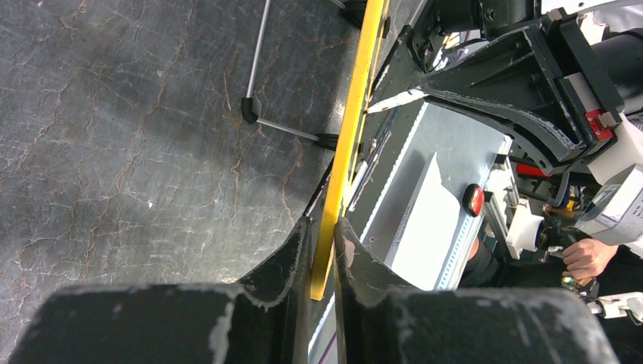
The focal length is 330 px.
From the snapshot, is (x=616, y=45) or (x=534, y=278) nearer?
(x=616, y=45)

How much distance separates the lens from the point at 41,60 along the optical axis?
0.679ft

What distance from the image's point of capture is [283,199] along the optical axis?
0.370m

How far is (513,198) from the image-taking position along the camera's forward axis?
0.938 m

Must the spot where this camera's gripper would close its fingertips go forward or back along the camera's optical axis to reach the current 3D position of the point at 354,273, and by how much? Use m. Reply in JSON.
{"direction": "back", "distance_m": 0.064}

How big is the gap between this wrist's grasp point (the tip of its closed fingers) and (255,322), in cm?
10.6

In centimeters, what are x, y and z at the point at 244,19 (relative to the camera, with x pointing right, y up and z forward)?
(-7.5, 15.0, 29.8)

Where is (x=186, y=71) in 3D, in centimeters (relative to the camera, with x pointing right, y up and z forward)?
(-11.6, 9.2, 27.1)

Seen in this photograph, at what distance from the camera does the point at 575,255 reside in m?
0.850

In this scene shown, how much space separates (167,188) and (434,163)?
17.11 inches

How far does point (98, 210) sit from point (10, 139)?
0.067 metres

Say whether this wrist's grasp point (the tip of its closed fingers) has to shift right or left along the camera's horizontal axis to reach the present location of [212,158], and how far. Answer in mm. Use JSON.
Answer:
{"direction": "left", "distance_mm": 103}

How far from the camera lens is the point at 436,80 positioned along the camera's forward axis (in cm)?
26.5

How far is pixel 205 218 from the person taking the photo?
0.307m

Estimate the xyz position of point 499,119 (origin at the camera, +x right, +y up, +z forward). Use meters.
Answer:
(0.135, 0.050, 0.256)

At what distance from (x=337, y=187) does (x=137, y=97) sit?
20.3 centimetres

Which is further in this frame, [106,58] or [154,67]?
[154,67]

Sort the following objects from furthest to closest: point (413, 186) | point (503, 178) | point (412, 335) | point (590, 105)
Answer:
1. point (503, 178)
2. point (413, 186)
3. point (590, 105)
4. point (412, 335)

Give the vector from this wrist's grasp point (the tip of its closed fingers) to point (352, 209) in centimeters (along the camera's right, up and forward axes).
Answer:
(3.7, -1.8, 30.7)

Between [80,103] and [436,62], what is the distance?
1.600 ft

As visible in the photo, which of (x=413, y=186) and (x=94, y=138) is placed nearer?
(x=94, y=138)

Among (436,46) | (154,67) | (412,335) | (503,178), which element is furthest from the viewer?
(503,178)

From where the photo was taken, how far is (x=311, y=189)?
397 mm

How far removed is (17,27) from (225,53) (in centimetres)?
13.7

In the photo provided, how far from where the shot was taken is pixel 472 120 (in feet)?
2.303

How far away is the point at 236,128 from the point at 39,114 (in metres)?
0.144

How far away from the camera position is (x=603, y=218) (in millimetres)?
193
